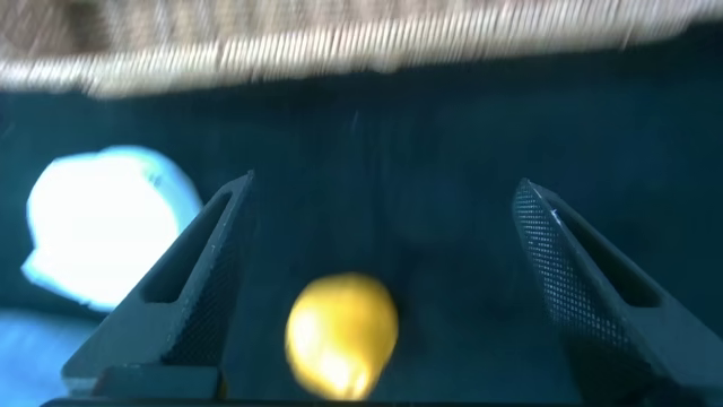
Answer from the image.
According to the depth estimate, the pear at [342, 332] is 8.4 inches from the camera.
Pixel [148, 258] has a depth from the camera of 9.4 inches.
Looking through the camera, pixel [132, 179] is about 8.9 inches away.
